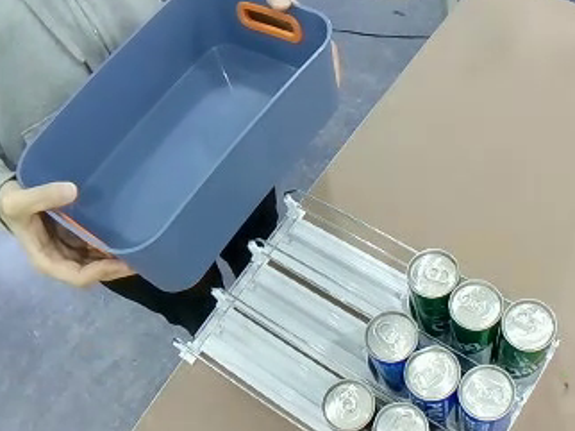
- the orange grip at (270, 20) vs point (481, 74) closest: The orange grip at (270, 20)
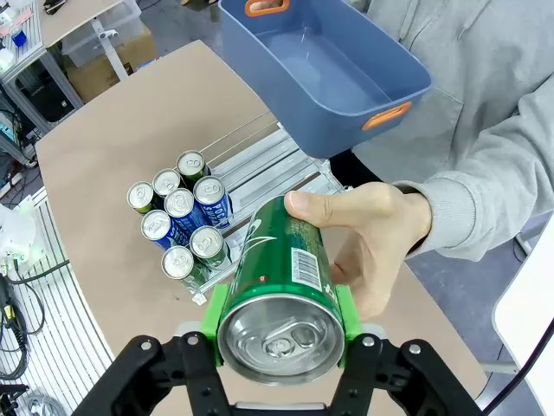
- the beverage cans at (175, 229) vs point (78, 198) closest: The beverage cans at (175, 229)
